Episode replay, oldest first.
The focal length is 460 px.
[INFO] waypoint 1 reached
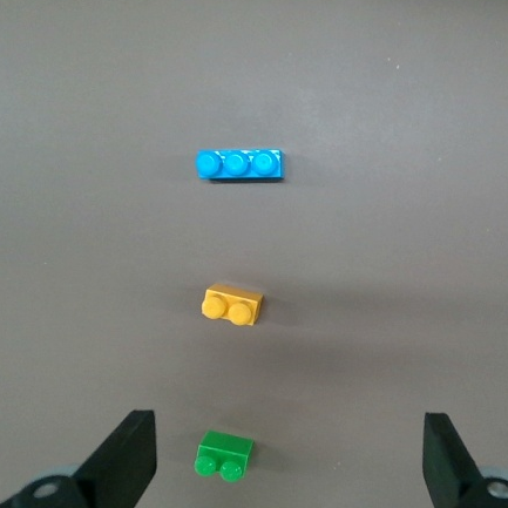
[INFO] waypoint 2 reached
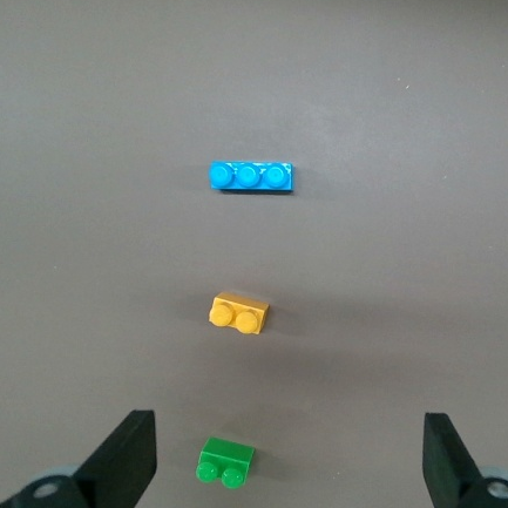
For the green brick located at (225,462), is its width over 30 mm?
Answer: yes
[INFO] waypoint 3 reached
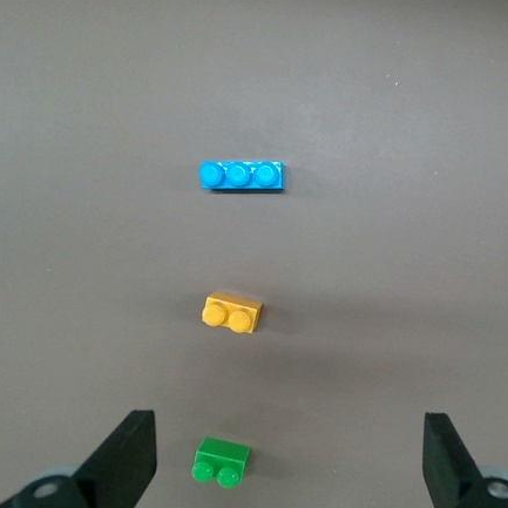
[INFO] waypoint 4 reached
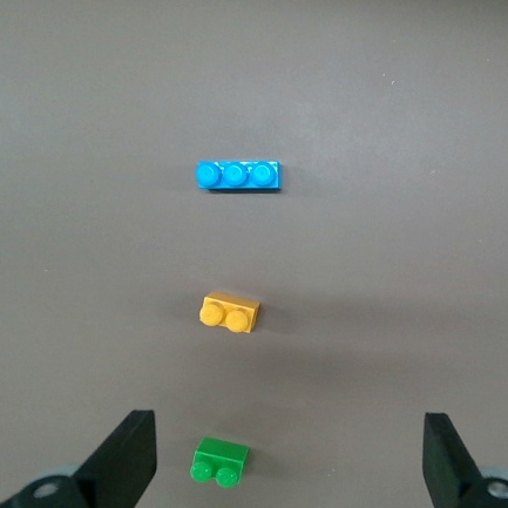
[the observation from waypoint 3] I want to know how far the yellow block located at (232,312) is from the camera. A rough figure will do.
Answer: 541 mm
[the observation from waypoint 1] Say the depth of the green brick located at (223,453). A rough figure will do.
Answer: 558 mm
